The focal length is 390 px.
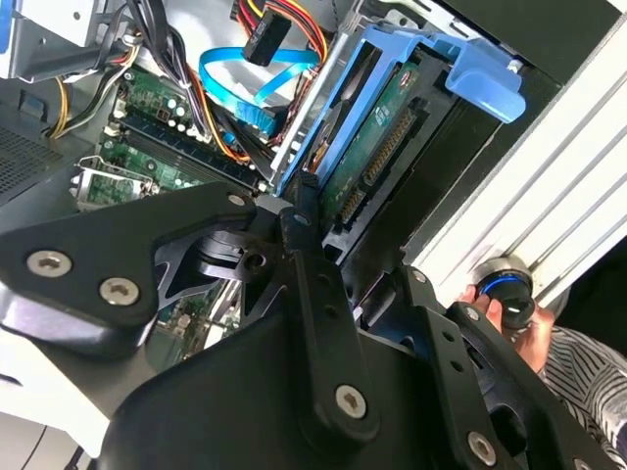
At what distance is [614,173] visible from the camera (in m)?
0.391

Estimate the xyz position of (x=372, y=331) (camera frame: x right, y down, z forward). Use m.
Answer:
(0.019, 0.031, 0.121)

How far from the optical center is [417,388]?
82 millimetres

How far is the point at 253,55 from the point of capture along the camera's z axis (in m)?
0.174

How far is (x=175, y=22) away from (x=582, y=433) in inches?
15.05

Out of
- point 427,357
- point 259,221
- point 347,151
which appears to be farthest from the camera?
point 347,151

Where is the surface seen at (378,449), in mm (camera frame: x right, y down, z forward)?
(11, 36, 65)

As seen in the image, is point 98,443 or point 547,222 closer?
point 98,443

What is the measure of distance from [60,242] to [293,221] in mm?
63

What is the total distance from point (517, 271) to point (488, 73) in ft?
1.277

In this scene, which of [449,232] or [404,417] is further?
[449,232]

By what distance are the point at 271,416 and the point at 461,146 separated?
0.093 metres

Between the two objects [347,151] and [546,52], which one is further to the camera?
[546,52]

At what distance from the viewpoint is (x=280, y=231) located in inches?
4.49

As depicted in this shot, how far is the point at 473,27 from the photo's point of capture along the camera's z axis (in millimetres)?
179

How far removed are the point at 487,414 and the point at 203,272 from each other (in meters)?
0.074

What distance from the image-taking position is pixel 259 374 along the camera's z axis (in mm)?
68

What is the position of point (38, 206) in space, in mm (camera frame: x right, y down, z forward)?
(-232, -23, 328)

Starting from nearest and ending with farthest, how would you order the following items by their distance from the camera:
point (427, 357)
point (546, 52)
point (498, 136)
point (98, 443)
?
point (98, 443) → point (427, 357) → point (546, 52) → point (498, 136)

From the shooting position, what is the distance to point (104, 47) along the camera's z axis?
26.8cm

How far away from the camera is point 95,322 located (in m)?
0.060

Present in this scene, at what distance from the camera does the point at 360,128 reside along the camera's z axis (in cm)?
14.1

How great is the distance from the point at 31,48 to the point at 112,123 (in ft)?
0.462
